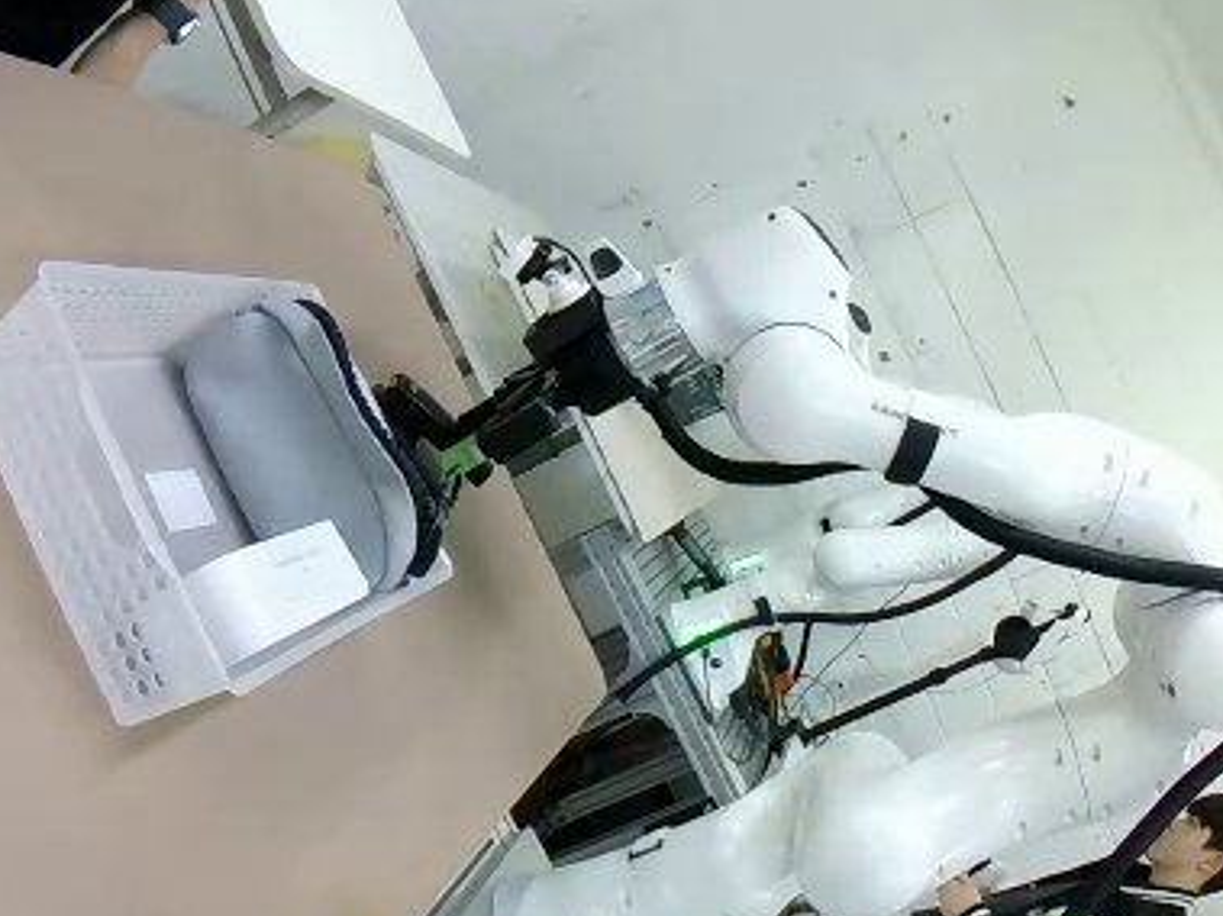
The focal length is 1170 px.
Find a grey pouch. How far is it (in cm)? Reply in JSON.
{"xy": [295, 430], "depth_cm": 66.2}
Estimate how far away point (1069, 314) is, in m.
3.104
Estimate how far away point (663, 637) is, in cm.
202.9
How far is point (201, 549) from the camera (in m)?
0.624
